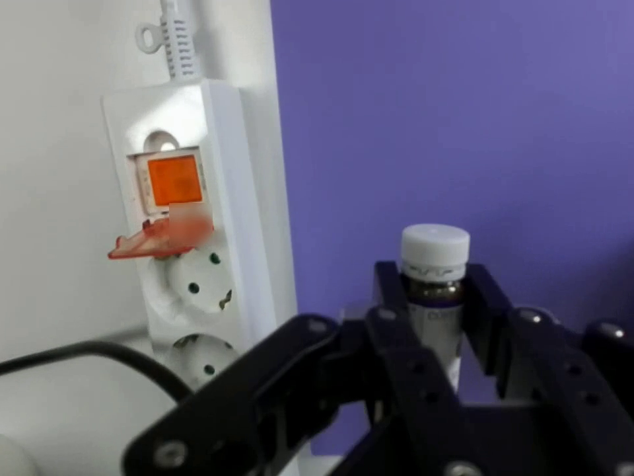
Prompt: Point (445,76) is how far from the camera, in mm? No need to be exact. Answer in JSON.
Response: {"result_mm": 215}

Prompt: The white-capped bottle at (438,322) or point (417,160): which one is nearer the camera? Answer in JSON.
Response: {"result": "white-capped bottle at (438,322)"}

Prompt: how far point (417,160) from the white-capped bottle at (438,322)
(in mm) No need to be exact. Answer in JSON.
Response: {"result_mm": 94}

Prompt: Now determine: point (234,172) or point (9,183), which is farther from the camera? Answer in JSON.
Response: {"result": "point (9,183)"}

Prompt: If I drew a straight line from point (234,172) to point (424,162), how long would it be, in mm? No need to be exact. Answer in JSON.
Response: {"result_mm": 87}

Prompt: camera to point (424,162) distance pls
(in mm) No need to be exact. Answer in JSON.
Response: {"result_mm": 225}

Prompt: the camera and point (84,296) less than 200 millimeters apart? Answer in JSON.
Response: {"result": false}

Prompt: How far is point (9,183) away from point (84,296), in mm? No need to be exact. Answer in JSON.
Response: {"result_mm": 70}

